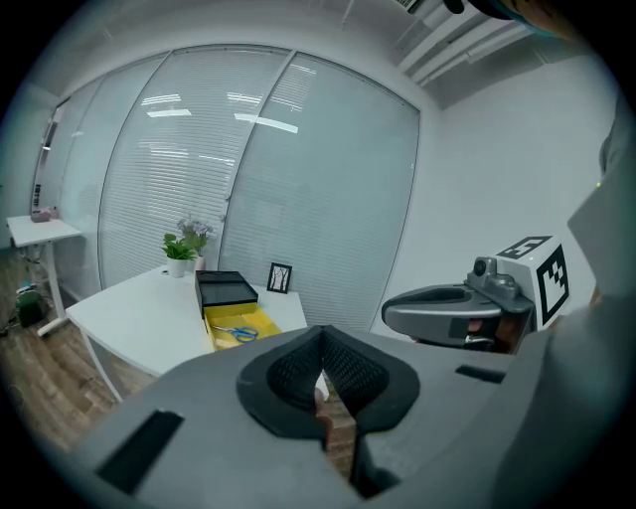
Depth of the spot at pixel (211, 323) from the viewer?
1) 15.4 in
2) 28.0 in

1)

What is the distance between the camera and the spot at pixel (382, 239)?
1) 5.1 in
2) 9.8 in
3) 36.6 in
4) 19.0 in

3)

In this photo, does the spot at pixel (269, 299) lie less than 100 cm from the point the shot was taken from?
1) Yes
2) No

1)

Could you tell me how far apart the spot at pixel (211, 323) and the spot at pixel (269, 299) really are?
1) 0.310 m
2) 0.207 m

1)

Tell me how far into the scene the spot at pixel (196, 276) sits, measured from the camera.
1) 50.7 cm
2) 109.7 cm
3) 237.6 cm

1)

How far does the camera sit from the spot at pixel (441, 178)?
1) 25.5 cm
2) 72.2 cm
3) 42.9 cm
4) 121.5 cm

2)

